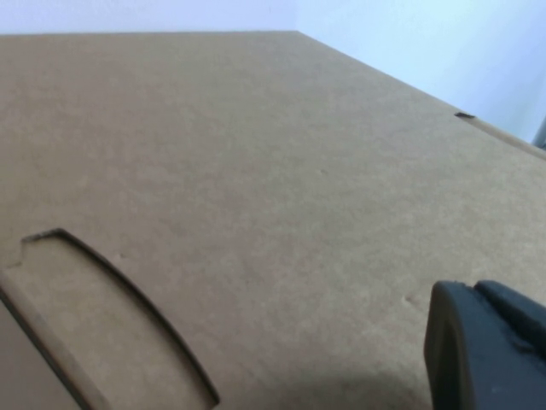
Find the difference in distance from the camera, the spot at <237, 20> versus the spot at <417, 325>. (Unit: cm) 29
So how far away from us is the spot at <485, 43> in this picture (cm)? 74
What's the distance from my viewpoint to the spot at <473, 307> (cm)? 10
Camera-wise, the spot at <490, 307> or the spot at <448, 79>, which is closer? spot at <490, 307>
